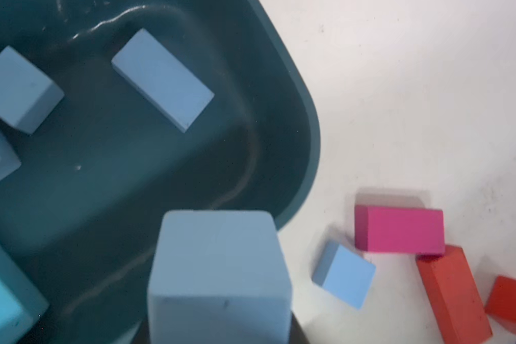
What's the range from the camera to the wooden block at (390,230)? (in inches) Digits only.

9

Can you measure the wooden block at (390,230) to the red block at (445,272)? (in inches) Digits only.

2

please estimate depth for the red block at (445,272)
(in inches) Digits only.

9

